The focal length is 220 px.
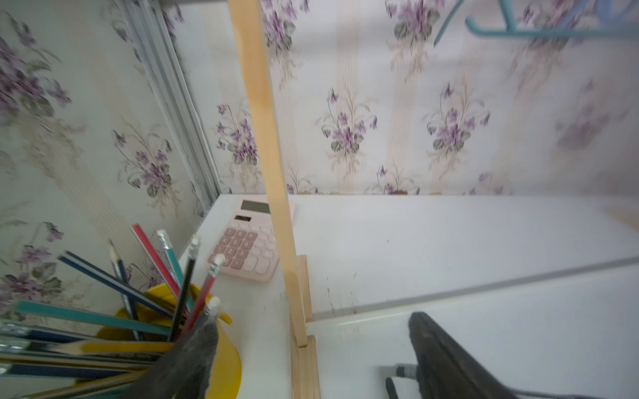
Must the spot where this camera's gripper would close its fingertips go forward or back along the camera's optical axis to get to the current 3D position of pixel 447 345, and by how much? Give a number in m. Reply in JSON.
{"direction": "back", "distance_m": 0.023}

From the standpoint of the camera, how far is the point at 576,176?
18.30 inches

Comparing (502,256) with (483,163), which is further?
(483,163)

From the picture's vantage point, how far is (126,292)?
19.3 centimetres

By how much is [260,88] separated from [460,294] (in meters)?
0.350

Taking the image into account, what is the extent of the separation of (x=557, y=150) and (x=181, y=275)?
26.12 inches

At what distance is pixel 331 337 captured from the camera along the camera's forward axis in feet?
0.899

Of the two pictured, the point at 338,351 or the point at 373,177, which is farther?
the point at 373,177

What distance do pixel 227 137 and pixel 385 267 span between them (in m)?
0.398

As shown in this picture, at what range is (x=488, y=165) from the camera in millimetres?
467

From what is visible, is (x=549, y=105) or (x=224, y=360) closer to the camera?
(x=224, y=360)

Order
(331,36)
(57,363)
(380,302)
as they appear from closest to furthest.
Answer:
1. (57,363)
2. (380,302)
3. (331,36)

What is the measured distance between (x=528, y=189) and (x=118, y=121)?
783 mm

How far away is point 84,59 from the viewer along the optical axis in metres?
0.294

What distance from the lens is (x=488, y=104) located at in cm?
41.0

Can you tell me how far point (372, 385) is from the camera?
0.237 meters

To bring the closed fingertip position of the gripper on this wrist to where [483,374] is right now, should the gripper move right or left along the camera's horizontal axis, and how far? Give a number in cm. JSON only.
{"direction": "right", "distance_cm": 4.7}

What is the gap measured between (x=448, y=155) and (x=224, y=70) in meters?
0.470

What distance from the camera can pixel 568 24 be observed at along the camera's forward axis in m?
0.343

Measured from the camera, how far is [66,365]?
13.8 centimetres

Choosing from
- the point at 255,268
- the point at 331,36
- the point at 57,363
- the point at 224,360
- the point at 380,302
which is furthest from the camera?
the point at 331,36

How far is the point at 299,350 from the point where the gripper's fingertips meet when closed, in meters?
0.195

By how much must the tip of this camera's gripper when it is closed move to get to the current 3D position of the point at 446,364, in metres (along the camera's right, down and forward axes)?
(0.041, -0.001, -0.024)

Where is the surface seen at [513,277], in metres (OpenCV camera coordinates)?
(0.286, 0.109, 0.322)

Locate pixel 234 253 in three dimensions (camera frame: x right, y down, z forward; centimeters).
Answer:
(-13.0, 8.5, 36.1)

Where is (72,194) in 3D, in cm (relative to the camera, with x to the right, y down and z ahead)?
(-30.4, -0.3, 27.9)

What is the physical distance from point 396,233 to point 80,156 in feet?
1.554
